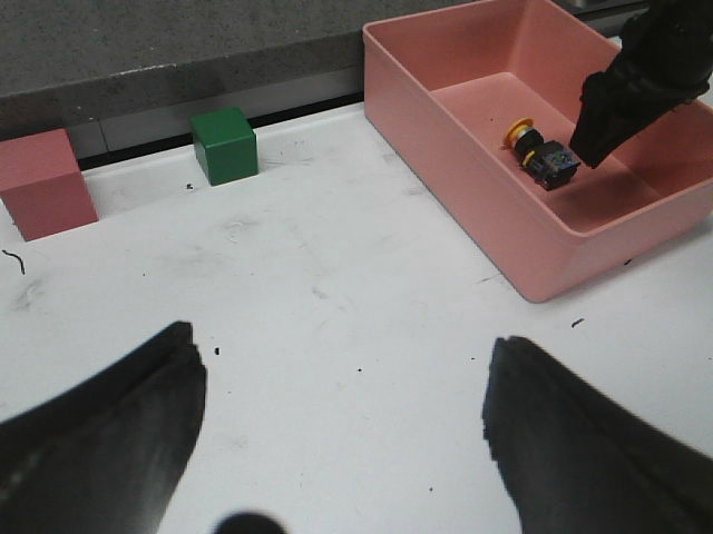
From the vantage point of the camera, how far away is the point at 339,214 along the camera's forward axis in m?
0.52

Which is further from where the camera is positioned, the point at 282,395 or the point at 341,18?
the point at 341,18

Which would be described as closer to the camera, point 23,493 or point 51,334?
point 23,493

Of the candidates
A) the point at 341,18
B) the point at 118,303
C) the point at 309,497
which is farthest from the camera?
the point at 341,18

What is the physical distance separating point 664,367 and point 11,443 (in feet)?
1.54

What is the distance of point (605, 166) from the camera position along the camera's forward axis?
594 mm

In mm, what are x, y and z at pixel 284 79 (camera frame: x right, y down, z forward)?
(-74, -166, 558)

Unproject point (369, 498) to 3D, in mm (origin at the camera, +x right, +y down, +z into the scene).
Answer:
(8, 163, 349)

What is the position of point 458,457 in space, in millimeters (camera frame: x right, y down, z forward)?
(68, 146, 372)

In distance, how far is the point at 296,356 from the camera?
1.351 ft

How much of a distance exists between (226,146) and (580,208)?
0.35 meters

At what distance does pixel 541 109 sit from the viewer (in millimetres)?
654

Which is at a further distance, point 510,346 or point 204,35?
point 204,35

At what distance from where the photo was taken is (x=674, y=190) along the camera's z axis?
0.56m

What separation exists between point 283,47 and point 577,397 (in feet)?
1.65

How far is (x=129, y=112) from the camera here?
1.651ft

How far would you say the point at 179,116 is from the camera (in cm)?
53.4

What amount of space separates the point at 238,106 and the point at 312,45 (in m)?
0.10

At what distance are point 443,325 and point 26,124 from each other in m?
0.39

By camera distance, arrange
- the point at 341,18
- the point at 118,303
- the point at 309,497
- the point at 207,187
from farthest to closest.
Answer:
the point at 341,18, the point at 207,187, the point at 118,303, the point at 309,497

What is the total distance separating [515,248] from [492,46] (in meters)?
0.32

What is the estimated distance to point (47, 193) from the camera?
0.44 m

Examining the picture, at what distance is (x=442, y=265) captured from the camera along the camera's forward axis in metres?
0.48
